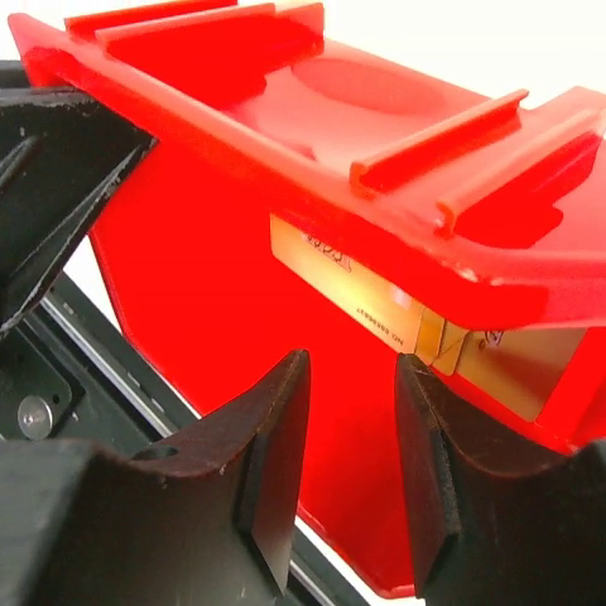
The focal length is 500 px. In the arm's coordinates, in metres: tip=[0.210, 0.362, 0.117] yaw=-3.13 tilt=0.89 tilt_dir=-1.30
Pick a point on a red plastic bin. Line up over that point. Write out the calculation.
Red plastic bin: pixel (581, 215)
Spot straight below the gripper: (422, 333)
Gap right in the picture ≈ 0.060 m
Gap up in the picture ≈ 0.037 m
Picture right, in the arm's axes = (cos(yaw), sin(yaw)) = (cos(-3.13), sin(-3.13)) = (-1.000, -0.012)
Picture up, in the arm's axes = (-sin(yaw), cos(yaw)) = (0.012, -1.000)
Move = gap right · picture right + gap up · picture up = 0.060 · (-1.000, -0.012) + 0.037 · (0.012, -1.000) = (-0.060, -0.038) m
New position = tip + move = (0.210, 0.362) + (-0.060, -0.038) = (0.150, 0.324) m
Length of the move = √((-0.060)² + (-0.038)²) = 0.071 m
Already lined up (within 0.02 m)? 0.071 ≥ 0.02, so no
